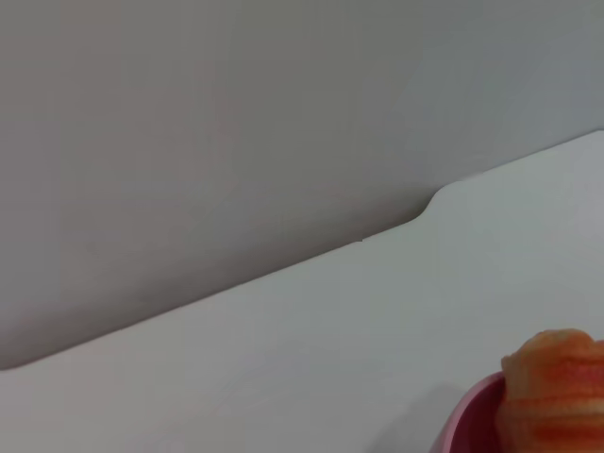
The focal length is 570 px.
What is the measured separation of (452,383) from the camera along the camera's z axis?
36.1cm

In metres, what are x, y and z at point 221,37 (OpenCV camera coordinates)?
(-0.041, -0.105, 0.317)

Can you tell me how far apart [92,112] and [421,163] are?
0.269 m

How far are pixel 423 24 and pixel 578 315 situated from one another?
22.6cm

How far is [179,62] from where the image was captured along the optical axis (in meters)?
0.314

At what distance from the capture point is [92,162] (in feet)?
1.072

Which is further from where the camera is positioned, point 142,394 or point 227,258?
point 227,258

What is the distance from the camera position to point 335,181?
436 mm

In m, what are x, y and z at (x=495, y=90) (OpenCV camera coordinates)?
(0.159, -0.111, 0.462)

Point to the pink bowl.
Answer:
(464, 423)

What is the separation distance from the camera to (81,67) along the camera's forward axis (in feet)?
0.953

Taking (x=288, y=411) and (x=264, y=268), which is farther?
(x=264, y=268)

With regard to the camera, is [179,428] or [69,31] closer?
[69,31]

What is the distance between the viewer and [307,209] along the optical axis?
44.1 centimetres

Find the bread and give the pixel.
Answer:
[556, 389]

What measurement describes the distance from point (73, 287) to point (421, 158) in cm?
28.1

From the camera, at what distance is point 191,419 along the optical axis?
13.35 inches

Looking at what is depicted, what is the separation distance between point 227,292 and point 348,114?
15.2 centimetres

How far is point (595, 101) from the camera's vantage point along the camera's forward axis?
54.4cm
